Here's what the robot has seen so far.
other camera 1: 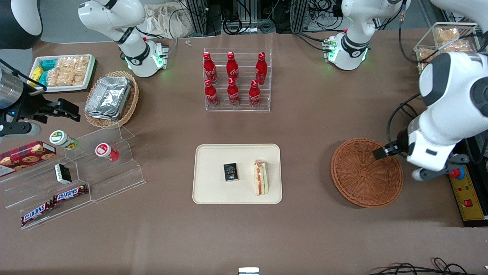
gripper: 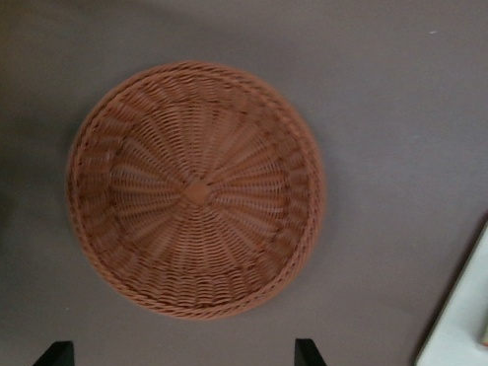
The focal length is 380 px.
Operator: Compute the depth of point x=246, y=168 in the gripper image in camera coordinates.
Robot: 45.8 cm
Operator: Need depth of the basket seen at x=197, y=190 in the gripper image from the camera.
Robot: 46.5 cm
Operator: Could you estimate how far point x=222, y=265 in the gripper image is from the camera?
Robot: 48.1 cm
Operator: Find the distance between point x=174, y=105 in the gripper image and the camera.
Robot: 45.5 cm
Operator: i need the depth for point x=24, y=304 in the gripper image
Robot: 50.9 cm
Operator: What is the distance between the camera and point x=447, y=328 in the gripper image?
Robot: 49.5 cm
